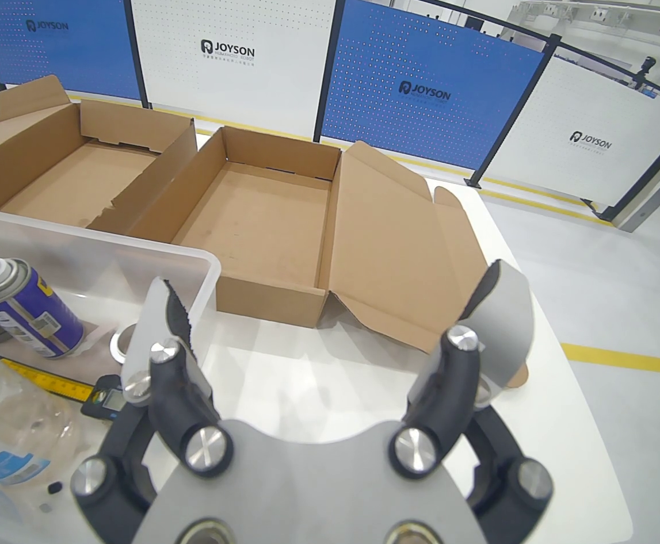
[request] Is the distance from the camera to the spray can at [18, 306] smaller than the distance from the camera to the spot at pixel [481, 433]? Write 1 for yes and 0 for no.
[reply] 0
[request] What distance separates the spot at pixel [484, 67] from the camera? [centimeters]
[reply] I'd estimate 184.8 cm.
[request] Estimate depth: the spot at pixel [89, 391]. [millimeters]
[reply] About 215 mm.
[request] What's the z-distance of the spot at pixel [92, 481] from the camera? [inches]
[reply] It's about 2.2 in away.
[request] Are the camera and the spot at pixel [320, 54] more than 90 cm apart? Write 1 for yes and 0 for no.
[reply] 1
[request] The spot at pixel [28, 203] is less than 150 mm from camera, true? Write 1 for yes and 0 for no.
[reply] 0
